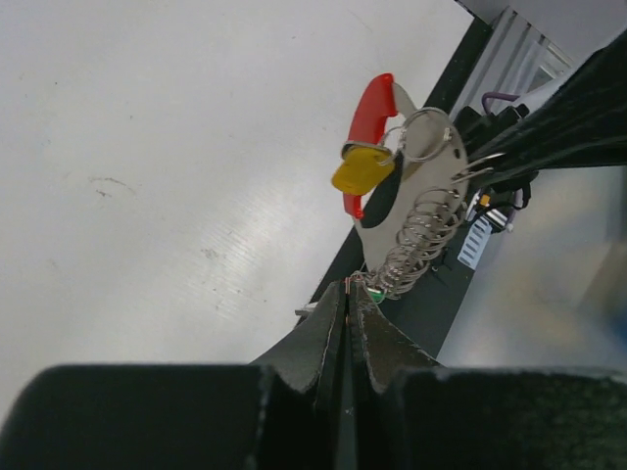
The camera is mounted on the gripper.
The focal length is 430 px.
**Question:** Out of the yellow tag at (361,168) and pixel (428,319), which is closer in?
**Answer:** yellow tag at (361,168)

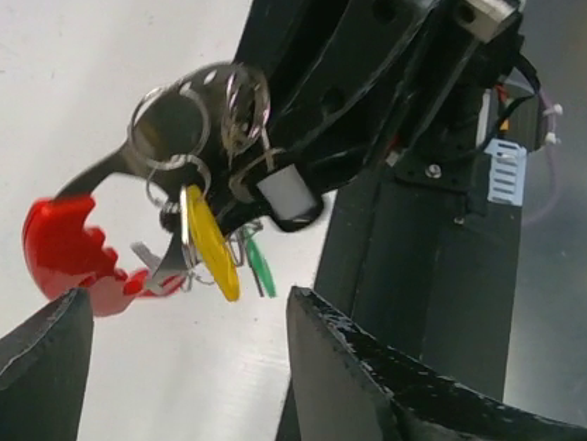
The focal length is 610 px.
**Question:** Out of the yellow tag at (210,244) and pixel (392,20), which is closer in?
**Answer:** pixel (392,20)

